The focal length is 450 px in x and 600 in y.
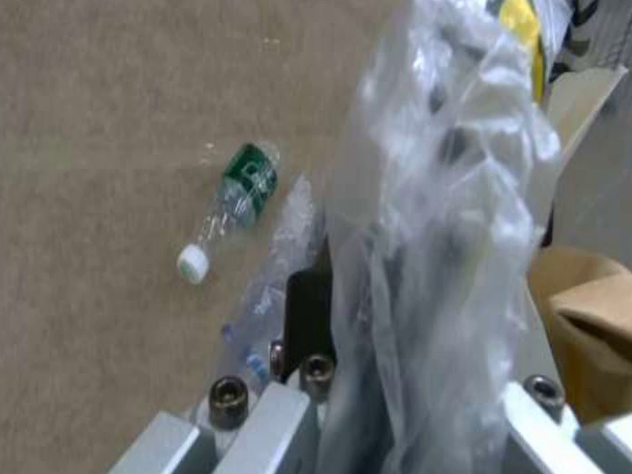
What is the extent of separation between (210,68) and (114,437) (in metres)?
0.43

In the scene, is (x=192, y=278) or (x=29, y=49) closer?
(x=192, y=278)

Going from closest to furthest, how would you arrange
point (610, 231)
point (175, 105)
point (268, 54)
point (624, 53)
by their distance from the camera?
point (624, 53), point (610, 231), point (175, 105), point (268, 54)

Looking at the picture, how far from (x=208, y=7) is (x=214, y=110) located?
7.10 inches

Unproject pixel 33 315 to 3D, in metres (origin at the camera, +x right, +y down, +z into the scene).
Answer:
(-0.287, 0.060, 0.446)

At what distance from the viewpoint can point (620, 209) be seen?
0.595 feet

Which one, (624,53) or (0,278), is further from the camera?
(0,278)

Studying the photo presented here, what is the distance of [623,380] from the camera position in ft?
0.32

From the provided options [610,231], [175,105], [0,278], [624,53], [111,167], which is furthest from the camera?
[175,105]

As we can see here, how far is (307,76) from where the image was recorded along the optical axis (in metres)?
0.75

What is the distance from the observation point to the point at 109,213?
20.62 inches

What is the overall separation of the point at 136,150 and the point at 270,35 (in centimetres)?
30.2

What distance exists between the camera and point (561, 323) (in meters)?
0.11

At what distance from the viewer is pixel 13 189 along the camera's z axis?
19.64 inches

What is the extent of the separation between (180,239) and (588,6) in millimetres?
475

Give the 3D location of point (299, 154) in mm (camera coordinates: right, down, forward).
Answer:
(-25, -91, 664)

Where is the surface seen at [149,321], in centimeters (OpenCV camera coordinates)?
(-18.1, 6.9, 48.1)

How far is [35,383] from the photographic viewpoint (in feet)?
1.38

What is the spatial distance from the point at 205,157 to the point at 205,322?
0.19 meters

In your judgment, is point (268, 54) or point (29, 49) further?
point (268, 54)

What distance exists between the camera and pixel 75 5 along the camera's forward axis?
65.4cm

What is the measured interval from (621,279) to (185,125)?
1.907 ft

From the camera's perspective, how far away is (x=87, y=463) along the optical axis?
0.40 meters
